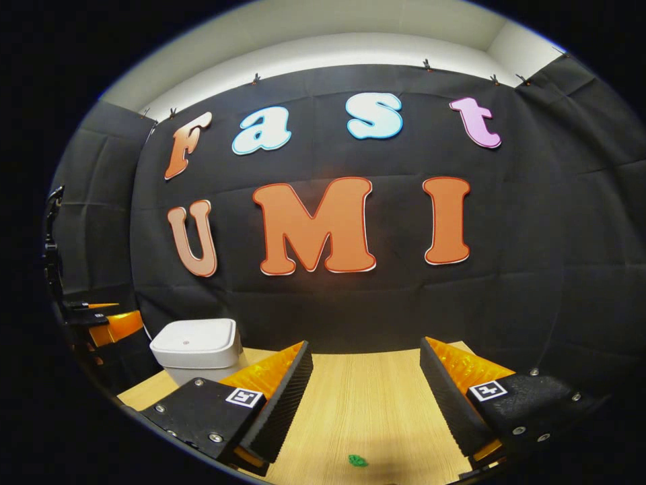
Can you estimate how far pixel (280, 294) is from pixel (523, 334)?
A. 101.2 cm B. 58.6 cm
A. 101.2 cm

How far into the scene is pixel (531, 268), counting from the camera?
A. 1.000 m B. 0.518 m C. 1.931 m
B. 0.518 m

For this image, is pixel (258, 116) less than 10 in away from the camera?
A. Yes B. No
B. No

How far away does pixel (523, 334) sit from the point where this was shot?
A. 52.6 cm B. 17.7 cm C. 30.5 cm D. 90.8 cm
A. 52.6 cm

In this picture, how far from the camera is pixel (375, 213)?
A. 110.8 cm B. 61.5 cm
B. 61.5 cm

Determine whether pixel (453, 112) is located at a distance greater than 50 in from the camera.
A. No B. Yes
A. No

